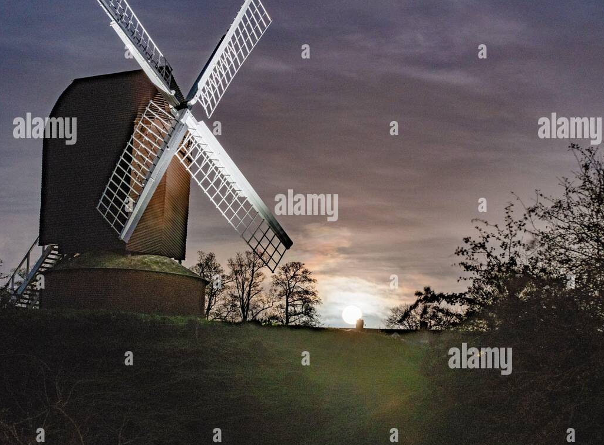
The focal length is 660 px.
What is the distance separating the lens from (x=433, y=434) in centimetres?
1434

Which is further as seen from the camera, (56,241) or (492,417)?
(56,241)

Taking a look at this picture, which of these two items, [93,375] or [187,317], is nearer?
[93,375]

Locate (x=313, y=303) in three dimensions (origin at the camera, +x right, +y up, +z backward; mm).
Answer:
(735, -5023, -41139)

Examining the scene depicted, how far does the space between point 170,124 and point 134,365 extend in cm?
951

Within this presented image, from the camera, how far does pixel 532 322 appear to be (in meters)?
12.0

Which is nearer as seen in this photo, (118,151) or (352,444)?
(352,444)

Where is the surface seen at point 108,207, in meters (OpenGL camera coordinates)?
(-7.98, 0.62, -27.27)

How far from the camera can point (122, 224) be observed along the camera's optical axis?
88.7 ft

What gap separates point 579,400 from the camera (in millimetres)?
11125

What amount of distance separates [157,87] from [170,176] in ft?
13.6

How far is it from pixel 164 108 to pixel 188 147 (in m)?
2.15

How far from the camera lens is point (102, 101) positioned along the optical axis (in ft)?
96.3

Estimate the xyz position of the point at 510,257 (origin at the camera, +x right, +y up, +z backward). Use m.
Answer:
(4.63, -0.78, -14.61)

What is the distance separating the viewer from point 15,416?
15536mm

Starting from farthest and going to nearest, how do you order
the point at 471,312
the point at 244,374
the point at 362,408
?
the point at 244,374 → the point at 362,408 → the point at 471,312

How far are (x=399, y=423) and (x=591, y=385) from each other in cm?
524

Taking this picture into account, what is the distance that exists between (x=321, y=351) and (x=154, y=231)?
28.9 ft

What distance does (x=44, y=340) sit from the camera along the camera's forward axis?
830 inches

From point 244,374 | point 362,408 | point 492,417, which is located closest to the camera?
point 492,417

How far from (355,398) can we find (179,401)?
5.05 m

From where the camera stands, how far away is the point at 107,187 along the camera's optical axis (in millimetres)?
26892

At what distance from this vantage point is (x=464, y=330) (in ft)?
48.8
